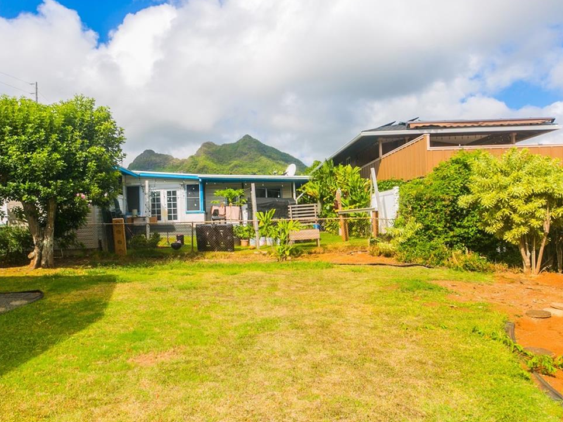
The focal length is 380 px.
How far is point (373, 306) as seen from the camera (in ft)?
19.6

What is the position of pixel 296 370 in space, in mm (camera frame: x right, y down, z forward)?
(102, 1458, 3592)

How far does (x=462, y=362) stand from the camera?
393 cm

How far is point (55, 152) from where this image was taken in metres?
8.62

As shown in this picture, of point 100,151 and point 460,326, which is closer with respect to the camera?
point 460,326

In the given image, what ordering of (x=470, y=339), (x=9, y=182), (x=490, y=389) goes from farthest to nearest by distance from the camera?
1. (x=9, y=182)
2. (x=470, y=339)
3. (x=490, y=389)

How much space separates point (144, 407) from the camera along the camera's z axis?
2.74 m

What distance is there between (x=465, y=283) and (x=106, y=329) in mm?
6376

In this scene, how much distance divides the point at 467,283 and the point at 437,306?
2.16m

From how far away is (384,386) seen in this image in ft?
11.1

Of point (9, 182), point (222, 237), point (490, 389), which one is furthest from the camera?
point (222, 237)

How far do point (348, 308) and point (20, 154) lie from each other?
7999 millimetres

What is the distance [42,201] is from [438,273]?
9735 millimetres

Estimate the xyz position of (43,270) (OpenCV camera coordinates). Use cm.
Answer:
(-650, 163, 941)

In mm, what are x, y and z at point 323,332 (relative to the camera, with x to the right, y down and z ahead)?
(438, 1439, 4713)

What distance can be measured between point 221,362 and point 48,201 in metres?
8.29

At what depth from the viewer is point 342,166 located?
20.2m

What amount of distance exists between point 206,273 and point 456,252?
5778 millimetres

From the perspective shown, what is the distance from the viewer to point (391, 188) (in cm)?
1566

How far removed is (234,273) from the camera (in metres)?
8.91

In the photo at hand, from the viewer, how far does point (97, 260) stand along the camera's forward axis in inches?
428

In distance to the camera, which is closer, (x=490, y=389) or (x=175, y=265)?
(x=490, y=389)
